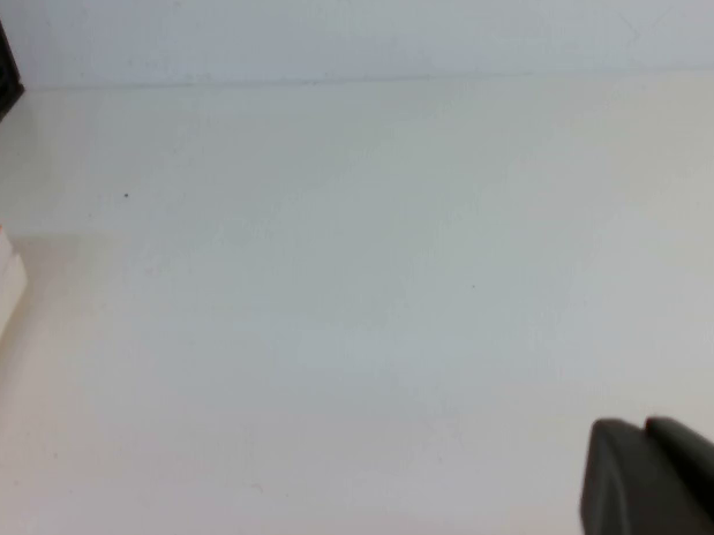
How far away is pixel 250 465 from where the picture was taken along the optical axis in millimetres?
290

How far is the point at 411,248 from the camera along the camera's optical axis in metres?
0.398

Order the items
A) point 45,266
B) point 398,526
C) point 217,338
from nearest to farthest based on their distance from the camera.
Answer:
point 398,526, point 217,338, point 45,266

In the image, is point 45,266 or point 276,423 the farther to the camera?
point 45,266

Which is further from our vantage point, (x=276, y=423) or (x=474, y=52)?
(x=474, y=52)

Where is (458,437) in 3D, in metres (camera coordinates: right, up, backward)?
(0.043, -0.073, -0.298)

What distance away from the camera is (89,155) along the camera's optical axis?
1.591 feet

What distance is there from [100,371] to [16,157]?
0.743ft

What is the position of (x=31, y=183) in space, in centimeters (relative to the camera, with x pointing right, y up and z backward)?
(-21.1, 5.4, -45.9)

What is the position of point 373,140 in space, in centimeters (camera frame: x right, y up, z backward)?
(1.1, 8.9, -49.1)

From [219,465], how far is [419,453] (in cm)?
8.3

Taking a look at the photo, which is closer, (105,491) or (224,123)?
(105,491)

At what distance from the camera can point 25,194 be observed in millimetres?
450

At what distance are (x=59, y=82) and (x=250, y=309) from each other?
319 millimetres

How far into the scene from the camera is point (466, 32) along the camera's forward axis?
54.4 cm

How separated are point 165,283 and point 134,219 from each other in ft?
0.219

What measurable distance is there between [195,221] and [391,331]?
0.489 feet

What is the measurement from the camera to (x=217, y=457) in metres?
0.294

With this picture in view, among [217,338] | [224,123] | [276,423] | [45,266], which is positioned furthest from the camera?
[224,123]

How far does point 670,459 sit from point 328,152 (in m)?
0.402

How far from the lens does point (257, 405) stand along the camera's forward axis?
1.029 ft

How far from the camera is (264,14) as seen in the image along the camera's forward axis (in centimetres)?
53.4

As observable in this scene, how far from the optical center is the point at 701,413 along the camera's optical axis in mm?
306
